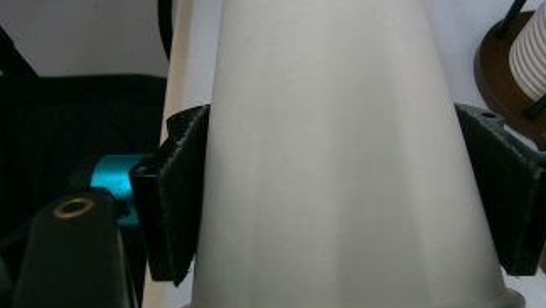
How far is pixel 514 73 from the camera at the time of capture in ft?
0.747

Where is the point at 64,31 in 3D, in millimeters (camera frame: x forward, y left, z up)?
(1216, 663, 395)

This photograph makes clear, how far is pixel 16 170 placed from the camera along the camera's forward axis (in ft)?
1.196

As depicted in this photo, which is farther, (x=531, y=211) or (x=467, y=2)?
(x=467, y=2)

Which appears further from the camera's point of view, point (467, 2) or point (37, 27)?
point (37, 27)

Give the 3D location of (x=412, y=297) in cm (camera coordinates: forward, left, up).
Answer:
(5.9, -2.3, -2.4)

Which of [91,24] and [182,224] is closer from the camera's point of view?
[182,224]

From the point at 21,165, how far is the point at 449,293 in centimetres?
41.0

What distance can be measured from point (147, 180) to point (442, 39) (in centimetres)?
25.7

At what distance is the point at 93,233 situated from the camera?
0.067 m

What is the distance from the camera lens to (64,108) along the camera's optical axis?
407mm

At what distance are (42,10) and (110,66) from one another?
37.0cm

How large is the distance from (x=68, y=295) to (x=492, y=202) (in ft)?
0.280

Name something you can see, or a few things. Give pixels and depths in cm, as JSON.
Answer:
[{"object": "cup", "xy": [341, 116], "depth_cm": 6.8}]

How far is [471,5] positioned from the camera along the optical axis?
27.3 centimetres

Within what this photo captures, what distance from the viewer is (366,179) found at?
0.217 feet

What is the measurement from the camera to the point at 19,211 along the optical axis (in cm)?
35.0

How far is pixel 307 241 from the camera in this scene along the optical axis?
0.212 feet
